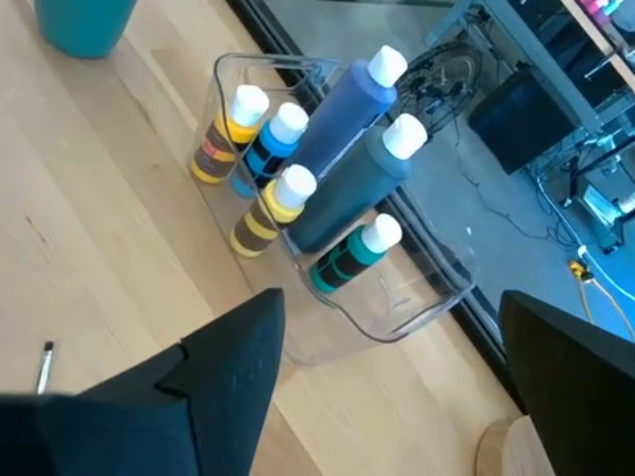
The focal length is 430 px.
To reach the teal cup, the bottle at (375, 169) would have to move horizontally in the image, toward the left.
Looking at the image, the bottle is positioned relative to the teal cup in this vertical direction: down.
